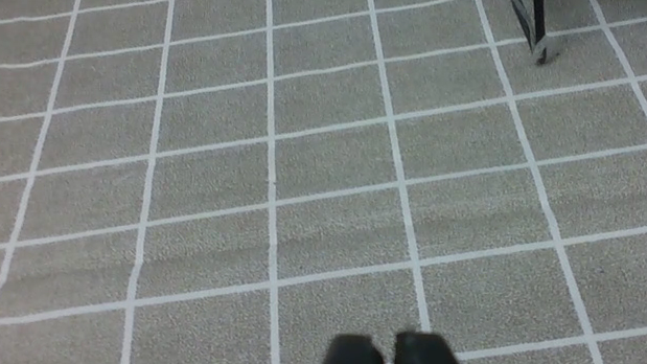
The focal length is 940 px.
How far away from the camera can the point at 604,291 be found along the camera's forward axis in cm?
28.9

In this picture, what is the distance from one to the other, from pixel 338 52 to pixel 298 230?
105 mm

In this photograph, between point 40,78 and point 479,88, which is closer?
point 479,88

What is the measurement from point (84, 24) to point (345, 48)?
13.3 cm

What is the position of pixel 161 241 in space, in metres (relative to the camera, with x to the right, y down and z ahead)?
(-0.057, 0.021, 0.335)

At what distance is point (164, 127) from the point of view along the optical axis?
1.261 ft

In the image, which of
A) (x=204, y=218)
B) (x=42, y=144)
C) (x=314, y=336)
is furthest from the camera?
(x=42, y=144)

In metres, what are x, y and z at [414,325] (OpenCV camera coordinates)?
(0.028, 0.044, 0.291)

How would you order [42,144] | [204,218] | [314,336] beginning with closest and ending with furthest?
[314,336]
[204,218]
[42,144]

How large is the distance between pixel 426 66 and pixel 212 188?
0.104 meters

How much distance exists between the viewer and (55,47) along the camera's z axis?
1.449 feet

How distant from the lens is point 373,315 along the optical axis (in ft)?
0.972

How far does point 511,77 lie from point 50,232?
185 mm

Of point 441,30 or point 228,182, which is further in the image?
point 441,30

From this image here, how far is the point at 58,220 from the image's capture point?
1.155ft

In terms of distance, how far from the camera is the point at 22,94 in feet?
1.366

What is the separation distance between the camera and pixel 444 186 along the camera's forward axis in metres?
0.334

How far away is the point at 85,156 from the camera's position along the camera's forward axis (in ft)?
1.241

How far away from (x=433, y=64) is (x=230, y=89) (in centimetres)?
8.5

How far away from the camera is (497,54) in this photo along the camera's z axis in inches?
15.16

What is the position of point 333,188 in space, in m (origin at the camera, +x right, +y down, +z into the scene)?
(0.004, 0.002, 0.342)

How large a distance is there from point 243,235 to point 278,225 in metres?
0.013

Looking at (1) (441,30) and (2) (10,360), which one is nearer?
(2) (10,360)
